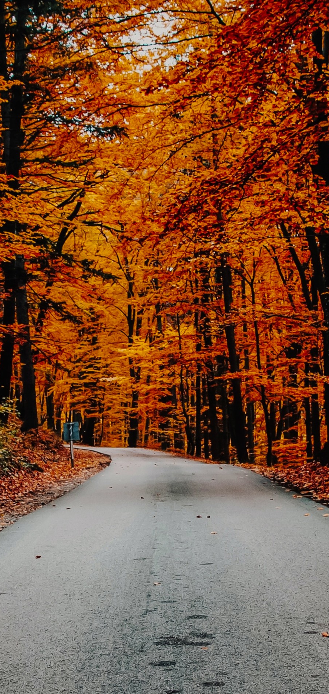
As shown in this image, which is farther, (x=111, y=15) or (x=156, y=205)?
(x=111, y=15)

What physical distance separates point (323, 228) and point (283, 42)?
19.3 feet

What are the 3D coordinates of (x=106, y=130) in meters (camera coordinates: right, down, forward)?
(-1.45, -5.31, 17.83)

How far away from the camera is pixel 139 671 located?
3812mm

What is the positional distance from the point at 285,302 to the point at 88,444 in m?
20.5

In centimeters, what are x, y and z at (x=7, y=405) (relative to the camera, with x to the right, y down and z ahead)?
(-412, 157, 1800)

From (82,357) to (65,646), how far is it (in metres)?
34.5

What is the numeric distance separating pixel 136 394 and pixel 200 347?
13152 millimetres

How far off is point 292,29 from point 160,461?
705 inches

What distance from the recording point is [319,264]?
1880cm

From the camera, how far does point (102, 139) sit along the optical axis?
1802cm

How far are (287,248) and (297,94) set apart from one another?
12.7 m

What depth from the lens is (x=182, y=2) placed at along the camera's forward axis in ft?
39.5

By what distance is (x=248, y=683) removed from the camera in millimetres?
3571

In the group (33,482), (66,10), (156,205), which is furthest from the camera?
(66,10)

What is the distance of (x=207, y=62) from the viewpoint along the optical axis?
8.57m

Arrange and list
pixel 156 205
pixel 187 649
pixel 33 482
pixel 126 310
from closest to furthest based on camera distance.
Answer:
1. pixel 187 649
2. pixel 156 205
3. pixel 33 482
4. pixel 126 310

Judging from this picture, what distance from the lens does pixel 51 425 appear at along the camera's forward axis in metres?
47.5

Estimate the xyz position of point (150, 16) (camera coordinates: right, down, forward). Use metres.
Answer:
(-0.23, -5.41, 12.03)

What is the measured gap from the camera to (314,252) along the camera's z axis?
1842 centimetres

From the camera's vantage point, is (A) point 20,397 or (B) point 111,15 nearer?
(B) point 111,15

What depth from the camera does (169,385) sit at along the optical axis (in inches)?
1411

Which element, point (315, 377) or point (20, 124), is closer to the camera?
point (315, 377)
